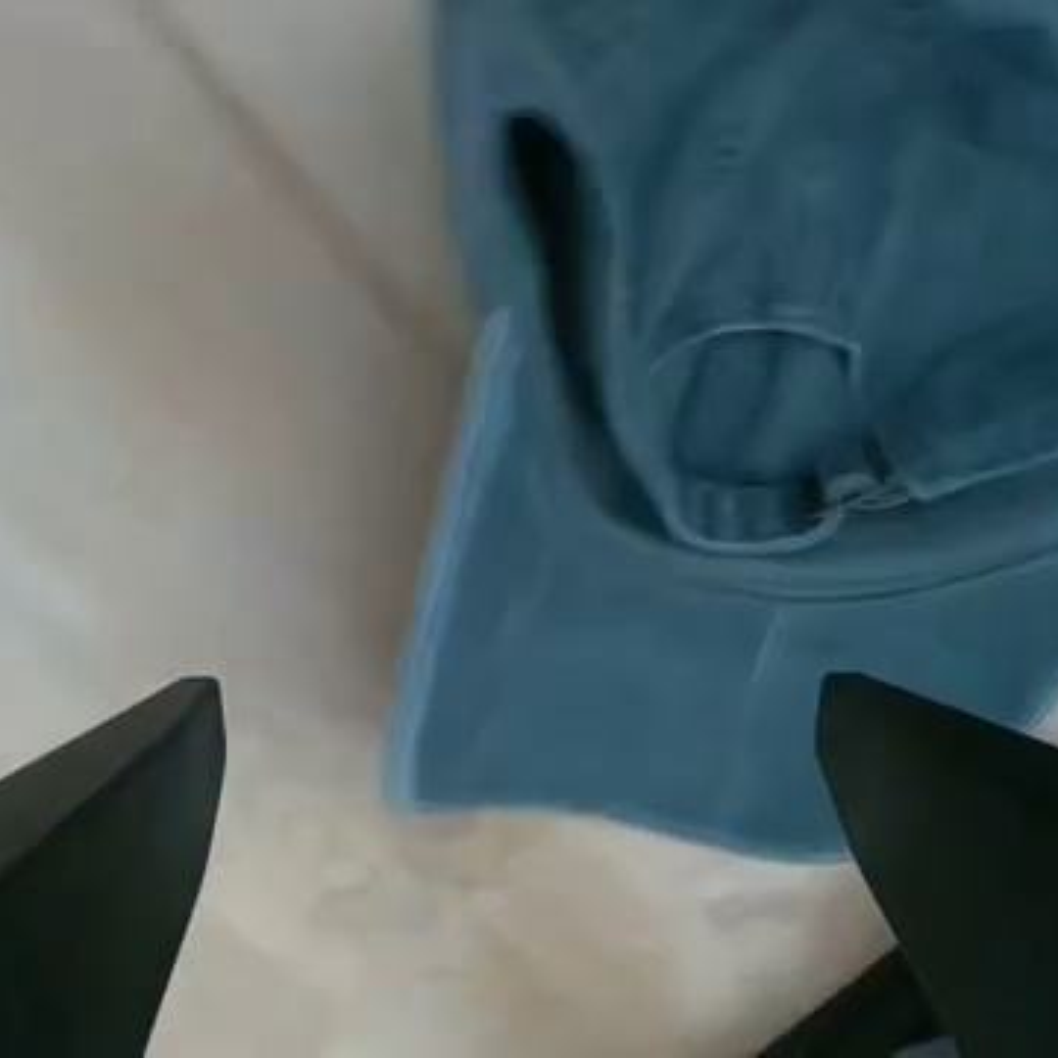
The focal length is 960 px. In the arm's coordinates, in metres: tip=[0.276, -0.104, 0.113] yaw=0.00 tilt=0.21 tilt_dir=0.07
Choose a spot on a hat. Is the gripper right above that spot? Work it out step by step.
Hat: pixel (856, 442)
Where the gripper would land: (356, 454)
Error right in the image ~ 0.118 m
Error up in the image ~ 0.001 m
Image right, in the arm's axes = (cos(yaw), sin(yaw)) = (cos(0.00), sin(0.00)) = (1.000, 0.000)
Image up, in the arm's axes = (-sin(yaw), cos(yaw)) = (0.000, 1.000)
Move = error right * image right + error up * image up = 0.118 * (1.000, 0.000) + 0.001 * (0.000, 1.000) = (0.118, 0.001) m
Goal = tip + move = (0.276, -0.104) + (0.118, 0.001) = (0.394, -0.103) m
Length of the move = sqrt(0.118**2 + 0.001**2) = 0.118 m
Lined up (within 0.02 m)? 0.118 >= 0.02, so no
